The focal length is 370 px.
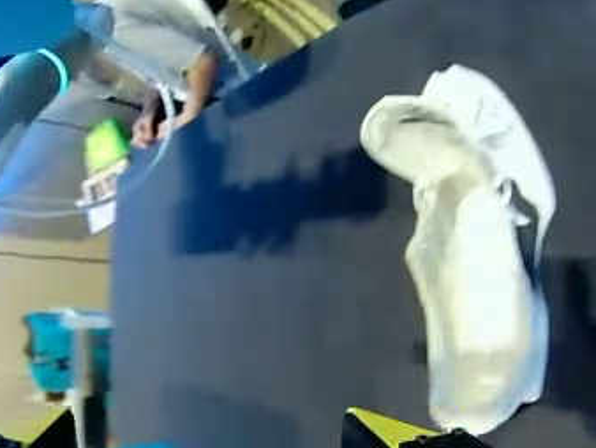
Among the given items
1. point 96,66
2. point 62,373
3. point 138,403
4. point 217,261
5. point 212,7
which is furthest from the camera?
point 212,7

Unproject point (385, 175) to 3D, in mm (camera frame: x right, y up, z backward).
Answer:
(94, 52, -389)

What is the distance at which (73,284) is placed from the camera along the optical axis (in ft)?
6.35

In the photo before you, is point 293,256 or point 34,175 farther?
point 34,175

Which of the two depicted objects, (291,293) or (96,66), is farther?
(96,66)

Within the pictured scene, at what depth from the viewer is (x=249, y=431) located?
1.497 ft

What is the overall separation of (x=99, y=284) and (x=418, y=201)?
226.6 cm

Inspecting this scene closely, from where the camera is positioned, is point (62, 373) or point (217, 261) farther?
point (62, 373)

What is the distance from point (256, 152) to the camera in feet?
1.77

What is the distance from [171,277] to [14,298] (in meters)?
1.74

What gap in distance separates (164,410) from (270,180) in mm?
476

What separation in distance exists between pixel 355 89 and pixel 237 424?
47.7 cm

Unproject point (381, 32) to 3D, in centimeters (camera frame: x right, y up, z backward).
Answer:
(11.3, 23.3, -40.9)

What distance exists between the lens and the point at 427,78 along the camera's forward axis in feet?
1.19

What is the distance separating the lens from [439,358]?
22.8 centimetres

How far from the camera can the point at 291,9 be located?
1750 millimetres

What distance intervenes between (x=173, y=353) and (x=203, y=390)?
0.11 metres

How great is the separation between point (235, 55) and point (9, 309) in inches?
73.80

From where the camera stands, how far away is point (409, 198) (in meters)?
0.36

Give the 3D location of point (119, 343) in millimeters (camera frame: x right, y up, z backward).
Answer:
(-433, -290, -804)

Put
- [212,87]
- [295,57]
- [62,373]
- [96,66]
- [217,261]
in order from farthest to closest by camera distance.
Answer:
[96,66], [62,373], [212,87], [217,261], [295,57]

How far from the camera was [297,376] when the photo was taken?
423 mm

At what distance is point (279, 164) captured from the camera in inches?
19.75
